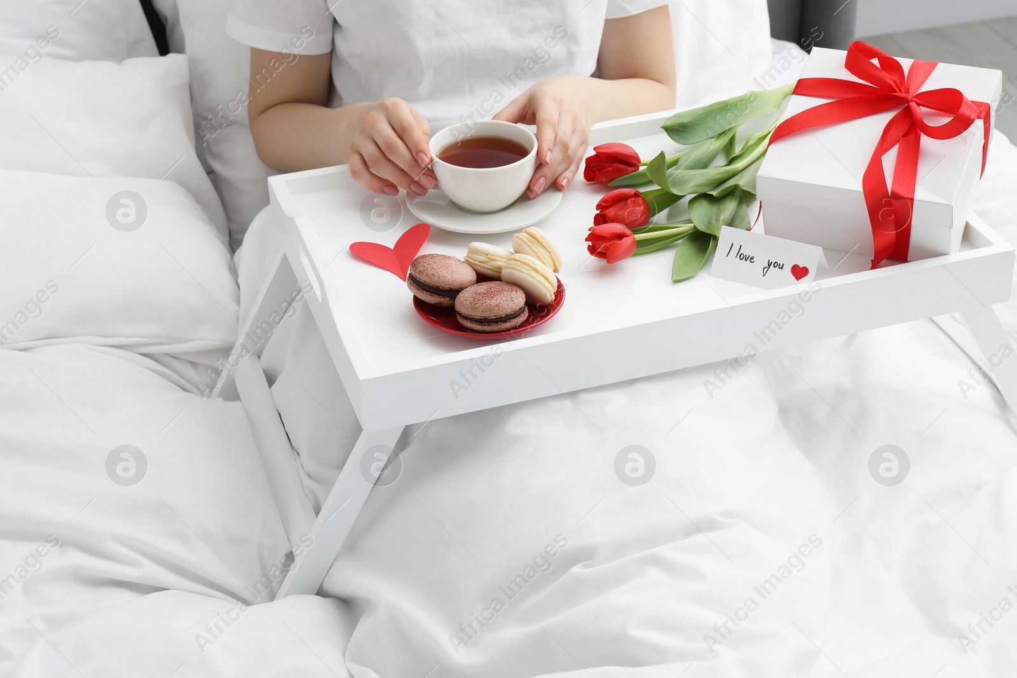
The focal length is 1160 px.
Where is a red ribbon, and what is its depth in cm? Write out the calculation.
Pixel: (894, 131)
Opposite edges: (866, 44), (906, 259)
Apparent size = sqrt((906 - 866)^2 + (259 - 44)^2) = 219 px
Physical size ≈ 19.7 cm
Distance = focal length * physical size / apparent size = 1160 * 19.7 / 219 = 104.3 cm
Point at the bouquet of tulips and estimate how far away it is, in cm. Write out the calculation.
Pixel: (681, 183)
Opposite edges: (593, 254), (792, 88)
Apparent size = sqrt((792 - 593)^2 + (254 - 88)^2) = 259 px
Physical size ≈ 25.5 cm
Distance = focal length * physical size / apparent size = 1160 * 25.5 / 259 = 114.2 cm
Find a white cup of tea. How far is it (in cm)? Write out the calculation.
Pixel: (484, 162)
Opposite edges: (431, 167), (536, 159)
Apparent size = sqrt((536 - 431)^2 + (167 - 159)^2) = 105 px
Physical size ≈ 10.3 cm
Distance = focal length * physical size / apparent size = 1160 * 10.3 / 105 = 113.8 cm
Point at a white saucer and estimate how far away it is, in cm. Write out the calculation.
Pixel: (481, 223)
Opposite edges: (410, 210), (557, 206)
Apparent size = sqrt((557 - 410)^2 + (210 - 206)^2) = 147 px
Physical size ≈ 14.4 cm
Distance = focal length * physical size / apparent size = 1160 * 14.4 / 147 = 113.6 cm
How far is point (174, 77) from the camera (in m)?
1.489
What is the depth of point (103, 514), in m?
1.108
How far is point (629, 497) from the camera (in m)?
1.026
